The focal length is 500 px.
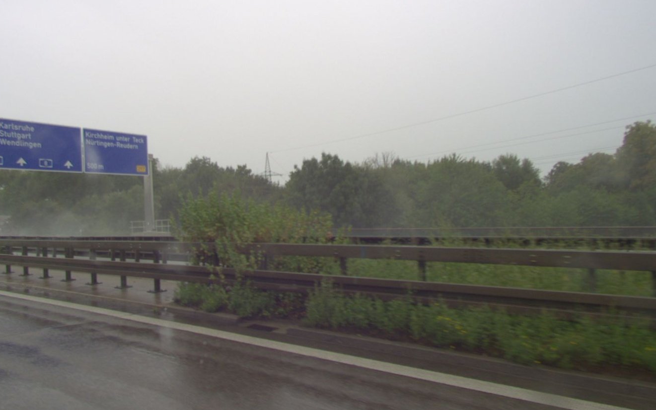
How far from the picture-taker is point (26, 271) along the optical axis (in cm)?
1387

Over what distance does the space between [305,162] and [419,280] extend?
4873cm

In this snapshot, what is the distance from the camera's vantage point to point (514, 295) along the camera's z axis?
587 centimetres

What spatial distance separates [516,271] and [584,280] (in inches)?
36.7

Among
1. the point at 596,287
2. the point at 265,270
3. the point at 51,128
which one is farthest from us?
the point at 51,128

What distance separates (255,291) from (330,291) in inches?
115

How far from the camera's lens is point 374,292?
6887 millimetres

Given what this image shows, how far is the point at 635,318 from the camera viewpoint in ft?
17.0

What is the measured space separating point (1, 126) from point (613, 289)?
1595 inches

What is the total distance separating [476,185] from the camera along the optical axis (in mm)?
48899

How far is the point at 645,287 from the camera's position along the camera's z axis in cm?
594

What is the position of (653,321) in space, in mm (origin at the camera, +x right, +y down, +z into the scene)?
(3065, 1083, 5103)

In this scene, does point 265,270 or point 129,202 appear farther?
point 129,202

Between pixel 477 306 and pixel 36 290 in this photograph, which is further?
pixel 36 290

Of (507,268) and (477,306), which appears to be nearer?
(477,306)

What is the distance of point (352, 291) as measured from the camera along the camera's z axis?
695cm

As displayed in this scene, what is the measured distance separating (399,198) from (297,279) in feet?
165

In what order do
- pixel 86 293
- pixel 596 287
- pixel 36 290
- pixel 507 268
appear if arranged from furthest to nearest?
pixel 36 290, pixel 86 293, pixel 507 268, pixel 596 287

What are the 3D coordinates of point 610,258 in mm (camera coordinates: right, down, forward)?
(2906, 553, 5551)

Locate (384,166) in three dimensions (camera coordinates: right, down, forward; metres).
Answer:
(6.67, -4.53, 61.31)

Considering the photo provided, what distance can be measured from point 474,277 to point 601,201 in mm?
72747

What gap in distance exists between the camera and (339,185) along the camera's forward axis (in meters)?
51.8

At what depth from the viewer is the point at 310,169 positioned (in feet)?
175
